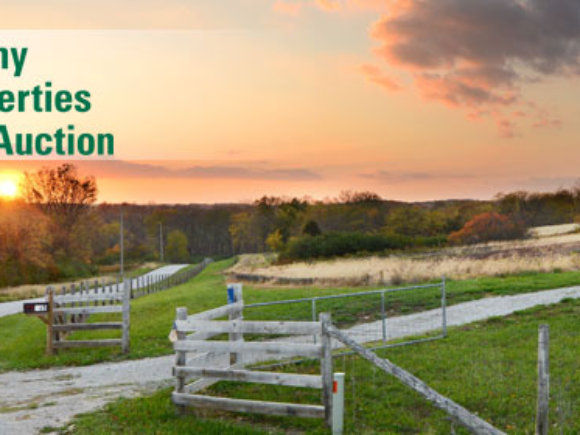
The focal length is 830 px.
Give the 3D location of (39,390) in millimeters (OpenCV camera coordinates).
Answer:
(-3689, 2693, 14389)

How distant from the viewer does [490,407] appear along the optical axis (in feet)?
32.8

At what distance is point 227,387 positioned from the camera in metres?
12.5

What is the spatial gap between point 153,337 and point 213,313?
7420 millimetres

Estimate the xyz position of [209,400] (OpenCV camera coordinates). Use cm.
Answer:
(-91, 224, 1082)

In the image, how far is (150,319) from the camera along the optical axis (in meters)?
24.9

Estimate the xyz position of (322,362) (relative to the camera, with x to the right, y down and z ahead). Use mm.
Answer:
(418, 1716, 10047)

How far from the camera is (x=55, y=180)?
84.9 meters

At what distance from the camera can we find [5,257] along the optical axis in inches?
2965

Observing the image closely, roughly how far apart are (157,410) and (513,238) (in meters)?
64.7

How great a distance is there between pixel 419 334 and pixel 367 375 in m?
4.87

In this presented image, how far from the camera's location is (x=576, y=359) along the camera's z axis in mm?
12557

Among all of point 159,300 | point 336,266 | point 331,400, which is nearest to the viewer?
point 331,400

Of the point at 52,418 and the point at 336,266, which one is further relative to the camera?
the point at 336,266

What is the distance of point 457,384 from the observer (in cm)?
1143

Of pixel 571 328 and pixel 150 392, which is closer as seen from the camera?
pixel 150 392

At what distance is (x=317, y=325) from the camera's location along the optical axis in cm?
1022

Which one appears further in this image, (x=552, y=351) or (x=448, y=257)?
(x=448, y=257)

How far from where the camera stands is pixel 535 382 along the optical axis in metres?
11.0

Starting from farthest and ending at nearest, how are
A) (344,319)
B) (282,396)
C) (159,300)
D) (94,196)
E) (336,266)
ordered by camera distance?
(94,196) > (336,266) > (159,300) > (344,319) > (282,396)

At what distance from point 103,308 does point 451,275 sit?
53.5 ft

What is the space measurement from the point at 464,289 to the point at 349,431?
1584 centimetres

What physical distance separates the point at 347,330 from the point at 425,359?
534 cm
